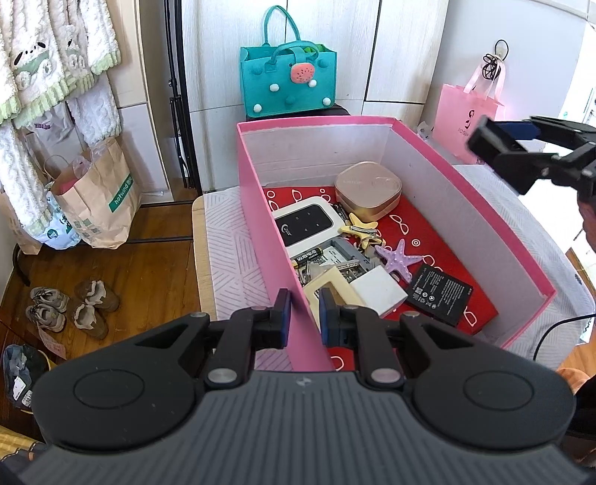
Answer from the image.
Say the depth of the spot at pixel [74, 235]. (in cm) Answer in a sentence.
By my estimate, the spot at pixel [74, 235] is 82.3 cm from the camera.
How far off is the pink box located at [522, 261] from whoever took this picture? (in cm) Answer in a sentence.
From where the picture was taken, the pink box located at [522, 261] is about 19.2 cm away.
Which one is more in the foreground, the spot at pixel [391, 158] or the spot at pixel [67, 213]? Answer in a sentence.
Depth-wise, of the spot at pixel [391, 158] and the spot at pixel [67, 213], the nearer is the spot at pixel [391, 158].
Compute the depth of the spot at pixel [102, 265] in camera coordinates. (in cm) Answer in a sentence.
By my estimate, the spot at pixel [102, 265] is 100.4 cm from the camera.
